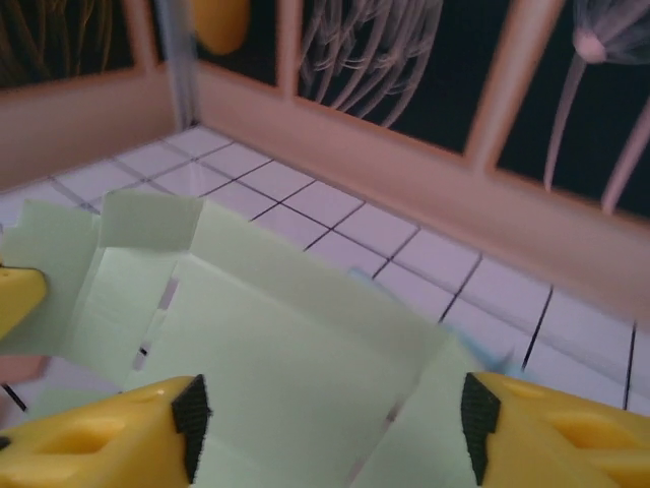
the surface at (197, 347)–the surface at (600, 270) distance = 21 inches
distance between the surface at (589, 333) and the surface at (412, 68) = 16 inches
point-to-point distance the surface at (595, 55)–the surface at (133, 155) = 27 inches
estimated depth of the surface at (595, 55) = 17 inches
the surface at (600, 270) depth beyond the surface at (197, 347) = 12 inches
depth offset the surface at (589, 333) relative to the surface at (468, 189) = -4 inches
